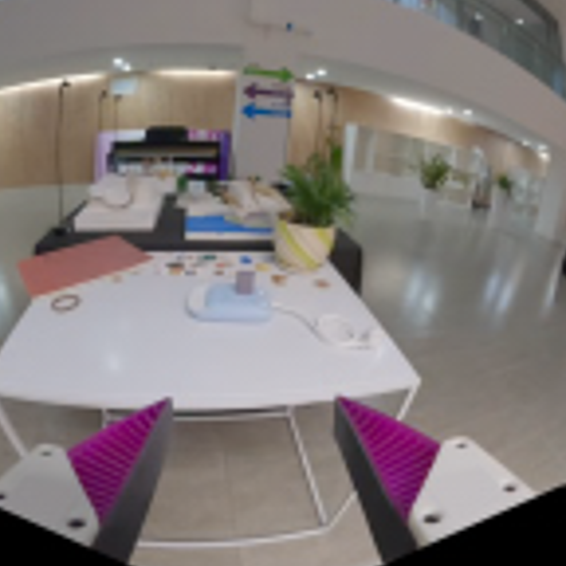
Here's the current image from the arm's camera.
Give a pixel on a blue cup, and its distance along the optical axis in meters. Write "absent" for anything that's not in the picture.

absent

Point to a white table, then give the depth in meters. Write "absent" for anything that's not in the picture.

x=112, y=347, 0.58 meters

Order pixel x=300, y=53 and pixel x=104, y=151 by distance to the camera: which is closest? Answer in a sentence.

Of pixel x=300, y=53 and pixel x=104, y=151, the shallower in depth is pixel x=300, y=53.

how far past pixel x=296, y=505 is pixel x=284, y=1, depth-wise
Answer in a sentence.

The distance from the camera to pixel x=284, y=1 exceeds that to pixel x=296, y=505 by 1.89 meters.

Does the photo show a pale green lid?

no

